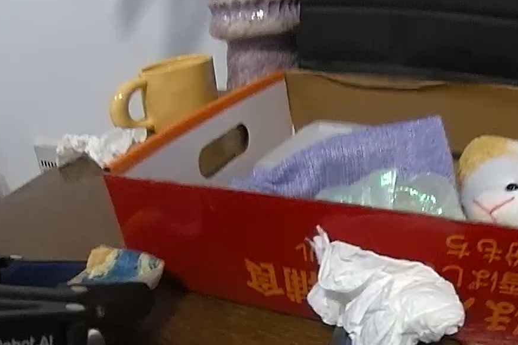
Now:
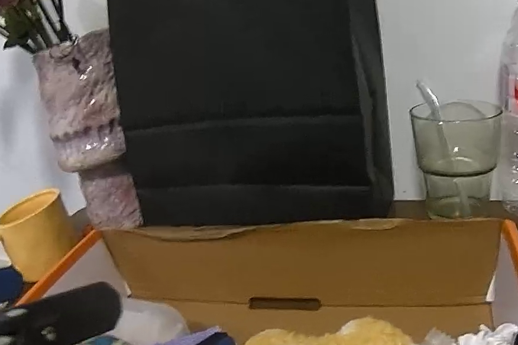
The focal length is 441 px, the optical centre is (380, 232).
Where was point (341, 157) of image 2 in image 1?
[509, 54]
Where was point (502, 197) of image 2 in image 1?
out of view
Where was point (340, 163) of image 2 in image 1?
[507, 59]
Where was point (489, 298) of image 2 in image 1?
out of view
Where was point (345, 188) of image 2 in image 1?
[507, 81]
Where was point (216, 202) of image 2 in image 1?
hidden
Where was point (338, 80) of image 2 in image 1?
out of view
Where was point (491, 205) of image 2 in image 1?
out of view
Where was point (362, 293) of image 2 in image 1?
out of view
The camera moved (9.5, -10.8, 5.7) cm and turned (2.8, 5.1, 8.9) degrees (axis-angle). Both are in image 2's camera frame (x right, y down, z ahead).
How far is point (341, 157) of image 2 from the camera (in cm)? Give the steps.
Same point in image 1: (509, 54)
Lens distortion: too large to triangulate
Depth by eye ≈ 35.2 cm
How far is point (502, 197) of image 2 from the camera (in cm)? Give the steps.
Same point in image 1: out of view, so can't triangulate
Depth by eye ≈ 41.5 cm
